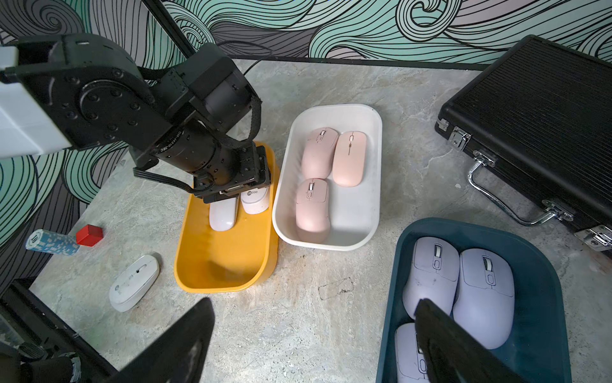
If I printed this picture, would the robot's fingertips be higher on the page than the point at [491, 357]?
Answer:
yes
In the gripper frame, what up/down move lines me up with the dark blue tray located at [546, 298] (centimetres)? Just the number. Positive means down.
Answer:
11.8
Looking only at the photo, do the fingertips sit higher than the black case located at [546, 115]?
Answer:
no
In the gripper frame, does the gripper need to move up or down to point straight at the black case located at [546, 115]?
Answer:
up
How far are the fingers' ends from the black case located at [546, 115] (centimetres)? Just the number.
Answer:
43.0
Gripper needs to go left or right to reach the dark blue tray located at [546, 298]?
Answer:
right
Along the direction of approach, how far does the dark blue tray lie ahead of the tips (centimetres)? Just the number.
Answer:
10.1
